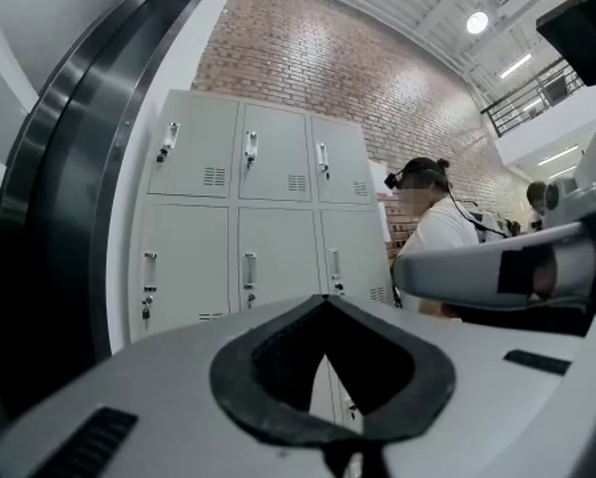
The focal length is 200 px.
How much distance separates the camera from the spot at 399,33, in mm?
2592 millimetres
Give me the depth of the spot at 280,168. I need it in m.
0.706 metres
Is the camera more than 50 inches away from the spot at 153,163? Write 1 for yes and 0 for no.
0
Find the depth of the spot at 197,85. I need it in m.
1.057 metres
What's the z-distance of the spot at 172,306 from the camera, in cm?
52.3 centimetres
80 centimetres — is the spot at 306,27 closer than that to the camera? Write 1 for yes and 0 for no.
0
